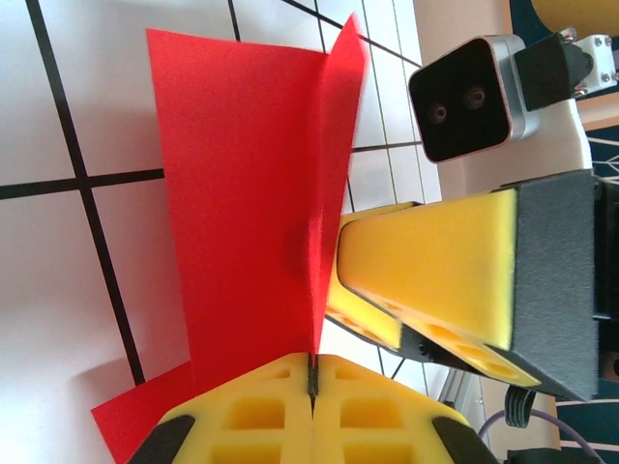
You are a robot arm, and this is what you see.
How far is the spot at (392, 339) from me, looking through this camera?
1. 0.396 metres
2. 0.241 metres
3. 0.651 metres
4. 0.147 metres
4
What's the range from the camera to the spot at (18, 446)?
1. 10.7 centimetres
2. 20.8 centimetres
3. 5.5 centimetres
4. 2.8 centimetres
1
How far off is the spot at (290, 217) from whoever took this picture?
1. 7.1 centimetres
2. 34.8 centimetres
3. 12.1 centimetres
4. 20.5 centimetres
3
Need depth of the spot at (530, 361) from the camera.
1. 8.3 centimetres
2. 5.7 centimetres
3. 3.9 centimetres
1
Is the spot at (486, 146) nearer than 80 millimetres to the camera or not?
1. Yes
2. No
2
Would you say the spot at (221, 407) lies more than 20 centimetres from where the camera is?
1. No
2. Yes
1
